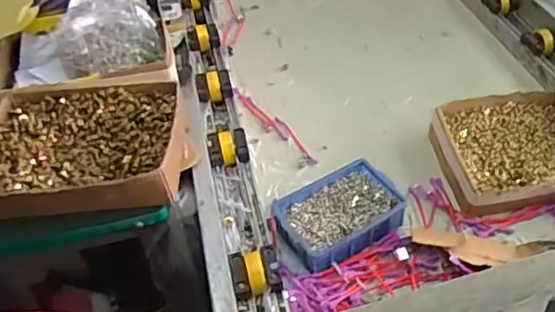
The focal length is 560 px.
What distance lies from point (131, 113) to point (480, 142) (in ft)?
1.543

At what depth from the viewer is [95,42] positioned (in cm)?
79.5

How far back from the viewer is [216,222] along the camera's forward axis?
2.130 ft

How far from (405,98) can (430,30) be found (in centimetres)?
19.0

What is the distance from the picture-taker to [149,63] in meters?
0.774

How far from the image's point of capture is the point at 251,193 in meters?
0.739

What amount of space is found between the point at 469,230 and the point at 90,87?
0.515 m

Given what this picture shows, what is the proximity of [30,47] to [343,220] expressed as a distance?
1.773ft

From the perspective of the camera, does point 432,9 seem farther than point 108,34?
Yes

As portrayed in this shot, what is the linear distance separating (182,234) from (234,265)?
91 mm

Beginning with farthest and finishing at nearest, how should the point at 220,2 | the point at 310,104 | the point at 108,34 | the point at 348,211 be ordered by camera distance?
the point at 220,2
the point at 310,104
the point at 108,34
the point at 348,211

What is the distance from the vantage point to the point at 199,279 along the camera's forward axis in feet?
2.302

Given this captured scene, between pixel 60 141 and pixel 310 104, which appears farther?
pixel 310 104

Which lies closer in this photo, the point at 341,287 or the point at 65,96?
the point at 341,287

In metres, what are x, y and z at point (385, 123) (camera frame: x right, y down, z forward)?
(0.172, -0.051, 0.862)

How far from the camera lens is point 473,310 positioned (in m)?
0.535

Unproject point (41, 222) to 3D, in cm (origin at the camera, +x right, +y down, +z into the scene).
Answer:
(-25.8, 7.3, 67.1)

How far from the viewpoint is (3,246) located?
679 millimetres

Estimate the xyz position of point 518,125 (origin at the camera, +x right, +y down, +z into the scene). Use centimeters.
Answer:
(35.5, -4.5, 77.9)

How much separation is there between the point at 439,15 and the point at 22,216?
766 millimetres

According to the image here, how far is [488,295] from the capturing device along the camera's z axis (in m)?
0.544

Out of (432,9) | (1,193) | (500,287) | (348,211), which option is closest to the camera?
(500,287)

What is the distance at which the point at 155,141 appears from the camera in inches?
26.96
